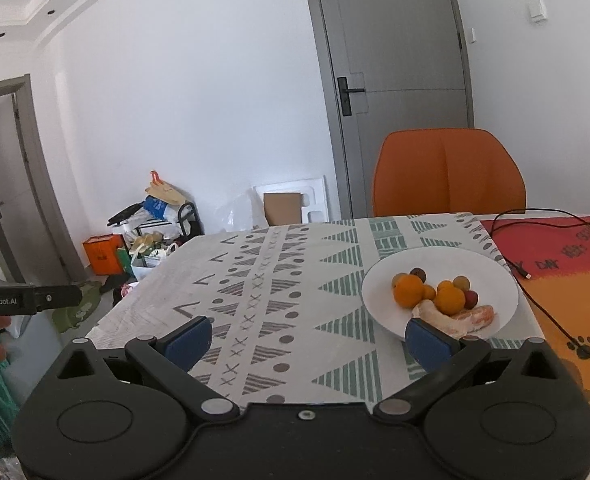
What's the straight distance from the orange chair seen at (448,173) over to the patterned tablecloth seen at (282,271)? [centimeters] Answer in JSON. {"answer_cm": 63.3}
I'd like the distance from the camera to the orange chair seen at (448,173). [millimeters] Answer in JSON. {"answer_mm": 825}
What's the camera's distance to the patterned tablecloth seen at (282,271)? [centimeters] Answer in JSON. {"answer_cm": 51.5}
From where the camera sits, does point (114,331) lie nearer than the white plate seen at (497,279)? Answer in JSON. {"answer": false}
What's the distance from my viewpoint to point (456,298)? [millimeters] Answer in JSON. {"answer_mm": 326}
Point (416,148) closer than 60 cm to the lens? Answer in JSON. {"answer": false}
